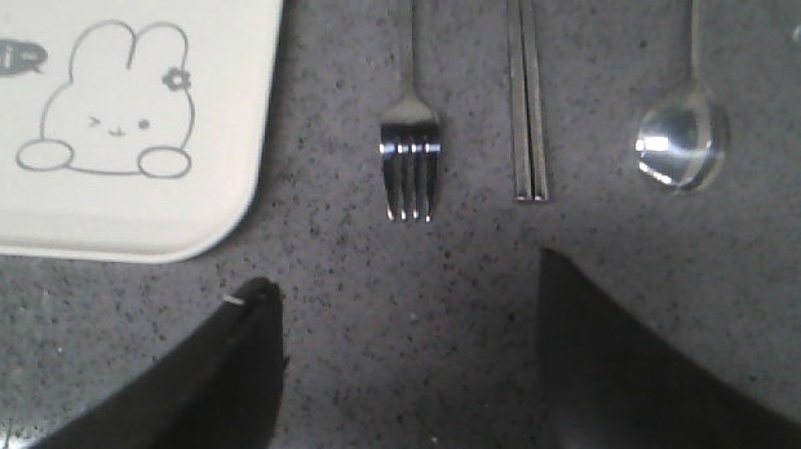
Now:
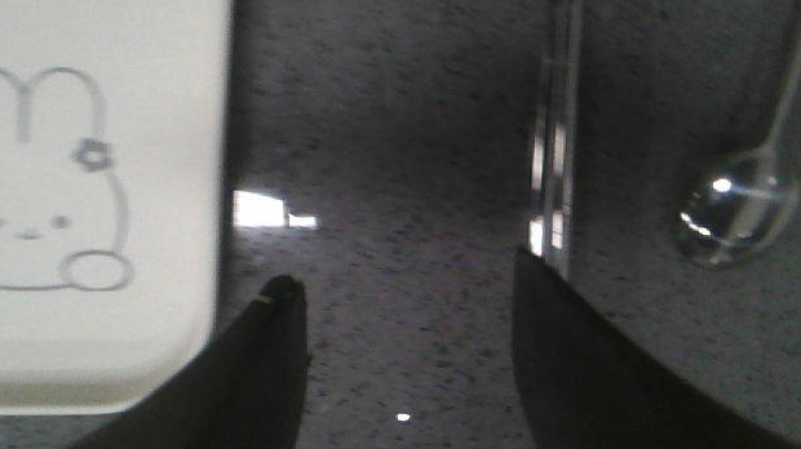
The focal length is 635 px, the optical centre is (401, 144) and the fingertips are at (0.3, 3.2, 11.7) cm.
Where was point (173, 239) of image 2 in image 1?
[227, 142]
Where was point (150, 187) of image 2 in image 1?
[214, 104]
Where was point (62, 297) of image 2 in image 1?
[134, 181]
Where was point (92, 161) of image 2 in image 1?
[175, 84]
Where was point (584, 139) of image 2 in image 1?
[549, 89]
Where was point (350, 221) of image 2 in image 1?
[367, 140]
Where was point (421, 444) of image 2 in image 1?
[430, 346]
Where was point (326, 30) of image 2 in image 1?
[351, 11]
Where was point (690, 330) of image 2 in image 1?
[668, 250]
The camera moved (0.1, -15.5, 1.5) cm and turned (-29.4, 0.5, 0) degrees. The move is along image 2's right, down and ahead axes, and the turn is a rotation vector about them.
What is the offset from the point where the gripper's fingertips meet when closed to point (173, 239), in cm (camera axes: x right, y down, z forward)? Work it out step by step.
In image 1: (227, 142)
Lens distortion: small
Without the rotation = (227, 142) rotated by (29.4, -0.5, 0) degrees = (194, -217)
Disparity in y = -217 - 239 = -456 px
Pixels from centre = -217 - 144 = -361 px
Depth = (focal length * move down - pixels from centre * move ahead) / disparity = (635 * (-15.5) - (-361) * 1.5) / (-456) = (-9842.5 - (-541.5)) / (-456) = -9301 / (-456) = 20.4 cm
Right of the camera = (x - centre x) * depth / focal length = (173 - 401) * 20.4 / 635 = -7.3 cm
Down from the camera = (y - centre y) * depth / focal length = (239 - 144) * 20.4 / 635 = 3.1 cm
Offset = (right, down, depth) - fingertips = (-7.3, 3.1, 20.4) - (0.3, 3.2, 11.7) = (-7.6, -0.1, 8.7) cm
Between the fingers? no
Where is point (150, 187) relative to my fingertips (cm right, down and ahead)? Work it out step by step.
In image 1: (214, 104)
Lens distortion: small
Without the rotation = (214, 104) rotated by (29.4, -0.5, 0) degrees = (172, -269)
Disparity in y = -269 - 187 = -456 px
Pixels from centre = -269 - 144 = -413 px
Depth = (focal length * move down - pixels from centre * move ahead) / disparity = (635 * (-15.5) - (-413) * 1.5) / (-456) = (-9842.5 - (-619.5)) / (-456) = -9223 / (-456) = 20.2 cm
Right of the camera = (x - centre x) * depth / focal length = (150 - 401) * 20.2 / 635 = -8.0 cm
Down from the camera = (y - centre y) * depth / focal length = (187 - 144) * 20.2 / 635 = 1.4 cm
Offset = (right, down, depth) - fingertips = (-8.0, 1.4, 20.2) - (0.3, 3.2, 11.7) = (-8.3, -1.8, 8.5) cm
Between the fingers? no
